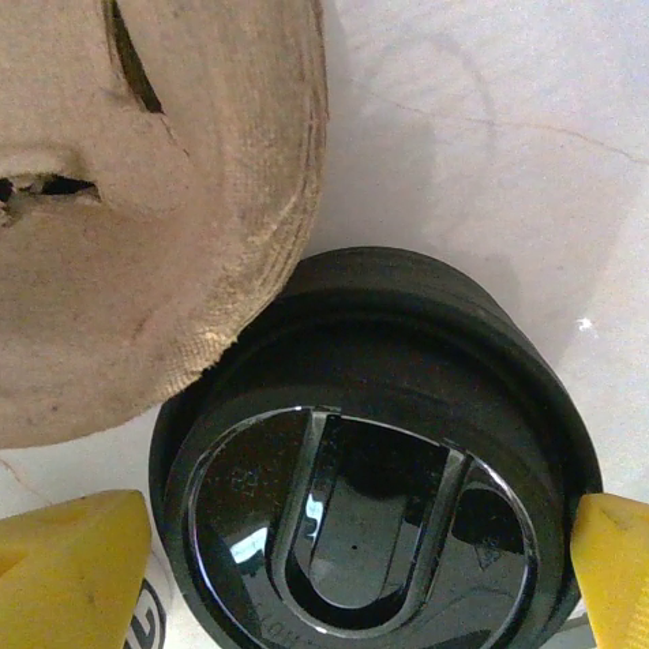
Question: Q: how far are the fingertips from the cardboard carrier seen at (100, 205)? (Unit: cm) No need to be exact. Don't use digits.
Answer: seven centimetres

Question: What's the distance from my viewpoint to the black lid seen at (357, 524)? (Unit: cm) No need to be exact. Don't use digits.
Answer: nine centimetres

